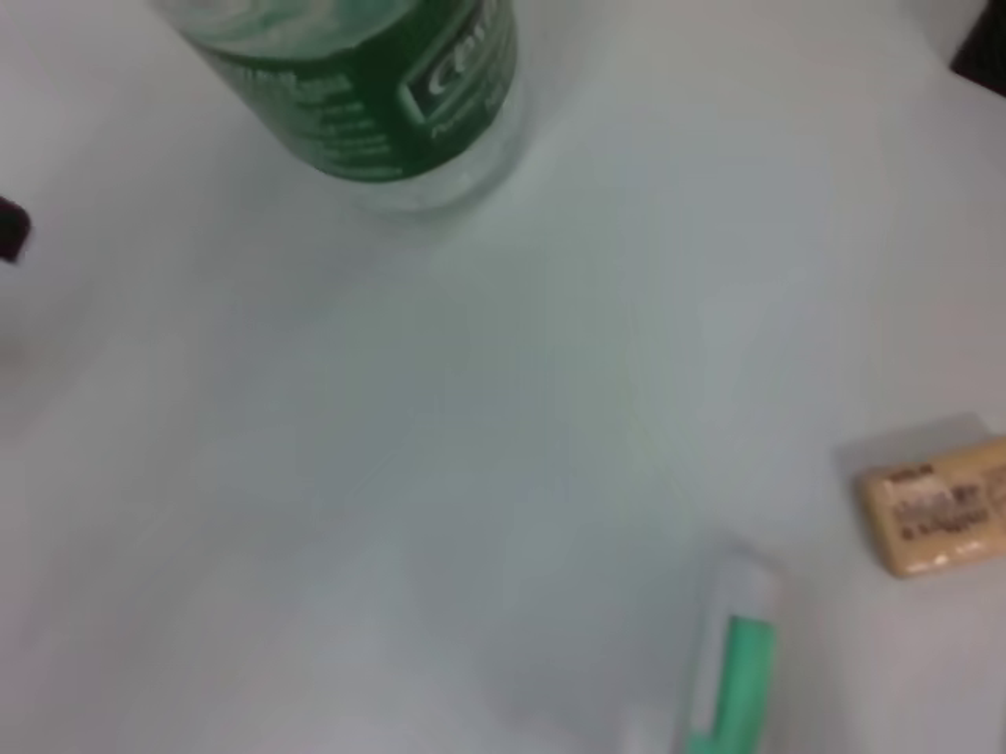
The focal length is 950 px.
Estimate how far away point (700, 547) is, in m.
0.21
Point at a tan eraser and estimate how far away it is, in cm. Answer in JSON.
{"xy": [934, 511], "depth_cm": 19.3}
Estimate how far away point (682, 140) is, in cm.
22.4
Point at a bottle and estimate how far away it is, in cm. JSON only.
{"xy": [396, 95], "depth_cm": 16.8}
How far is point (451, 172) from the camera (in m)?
0.20
